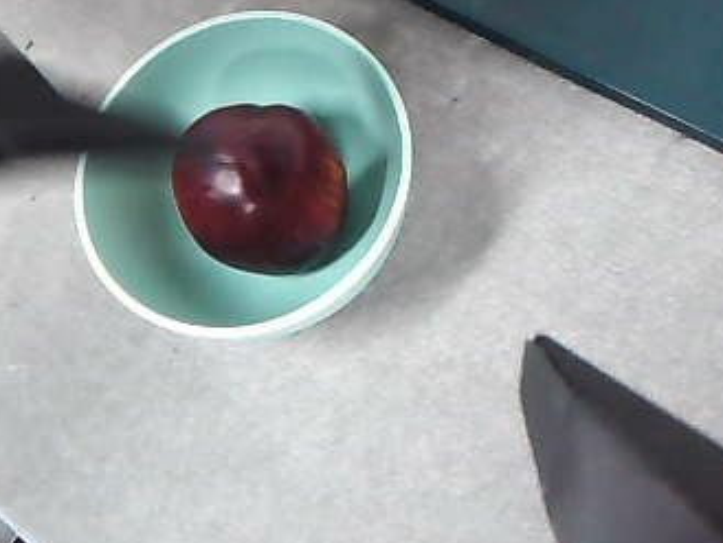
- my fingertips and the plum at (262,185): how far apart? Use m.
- About 0.200 metres
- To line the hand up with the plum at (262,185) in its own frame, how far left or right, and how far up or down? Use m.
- 0.005 metres right; 0.061 metres down
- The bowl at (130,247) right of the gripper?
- No
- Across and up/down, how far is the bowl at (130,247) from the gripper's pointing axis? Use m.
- 0.042 metres left; 0.097 metres down
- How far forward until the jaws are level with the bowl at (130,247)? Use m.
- About 0.216 metres
